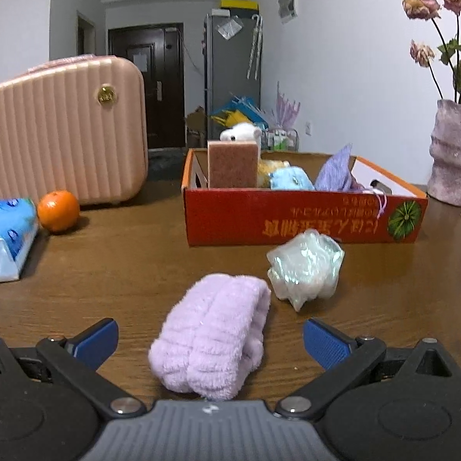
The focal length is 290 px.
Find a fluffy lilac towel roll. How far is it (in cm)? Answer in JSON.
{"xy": [213, 335], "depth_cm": 16.5}
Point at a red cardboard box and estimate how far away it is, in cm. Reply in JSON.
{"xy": [291, 217], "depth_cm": 31.8}
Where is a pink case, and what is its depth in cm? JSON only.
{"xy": [57, 132], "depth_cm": 36.3}
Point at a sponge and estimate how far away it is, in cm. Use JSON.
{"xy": [233, 164], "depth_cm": 39.3}
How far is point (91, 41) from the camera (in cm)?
293.4
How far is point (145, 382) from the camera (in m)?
0.18
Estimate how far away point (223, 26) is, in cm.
225.2
